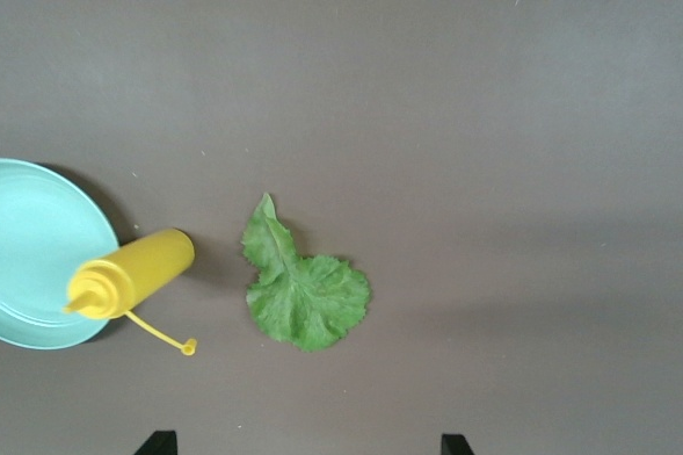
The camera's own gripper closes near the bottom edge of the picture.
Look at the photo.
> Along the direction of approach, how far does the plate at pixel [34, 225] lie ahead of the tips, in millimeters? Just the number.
311
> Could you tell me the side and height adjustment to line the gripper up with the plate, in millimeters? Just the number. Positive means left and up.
[305, 81]
